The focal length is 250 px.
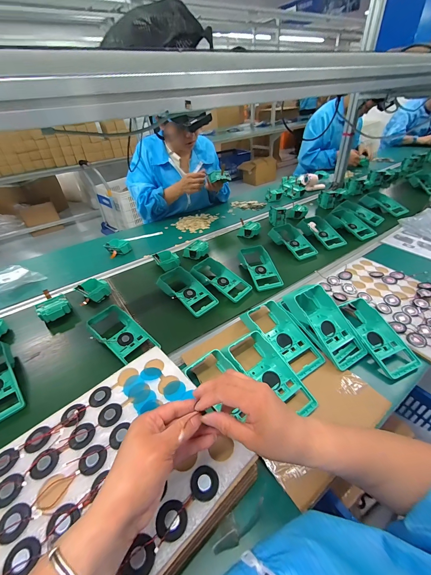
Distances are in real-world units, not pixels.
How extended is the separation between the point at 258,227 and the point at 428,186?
1.041 meters

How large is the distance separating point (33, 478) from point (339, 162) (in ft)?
5.566

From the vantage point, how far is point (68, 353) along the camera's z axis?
0.598m

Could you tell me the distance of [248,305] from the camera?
0.674 metres

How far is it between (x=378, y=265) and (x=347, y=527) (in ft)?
2.314

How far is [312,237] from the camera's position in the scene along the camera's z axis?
949mm

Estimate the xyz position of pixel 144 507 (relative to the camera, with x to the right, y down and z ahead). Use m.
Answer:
(-0.061, 0.189, 0.213)

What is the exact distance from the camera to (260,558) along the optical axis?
229mm

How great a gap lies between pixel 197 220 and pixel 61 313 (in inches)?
27.65

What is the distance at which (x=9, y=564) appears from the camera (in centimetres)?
25.9

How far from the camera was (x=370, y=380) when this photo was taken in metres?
0.506

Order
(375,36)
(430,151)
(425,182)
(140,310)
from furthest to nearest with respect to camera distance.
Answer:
(430,151)
(425,182)
(375,36)
(140,310)

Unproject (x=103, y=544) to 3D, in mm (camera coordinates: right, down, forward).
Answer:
(-85, 195, 188)

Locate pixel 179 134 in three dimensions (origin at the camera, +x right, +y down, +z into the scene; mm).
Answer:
(-148, -635, 1030)

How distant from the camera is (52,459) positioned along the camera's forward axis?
0.328 meters

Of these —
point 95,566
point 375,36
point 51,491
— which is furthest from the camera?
point 375,36

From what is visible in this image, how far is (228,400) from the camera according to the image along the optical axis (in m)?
0.258

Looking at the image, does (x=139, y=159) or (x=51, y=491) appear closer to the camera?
(x=51, y=491)

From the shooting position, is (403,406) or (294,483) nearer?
(294,483)

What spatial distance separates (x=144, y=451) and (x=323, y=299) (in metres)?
0.473

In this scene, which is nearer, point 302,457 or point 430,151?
point 302,457

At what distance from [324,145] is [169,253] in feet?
5.052

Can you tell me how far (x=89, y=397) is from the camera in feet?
1.298
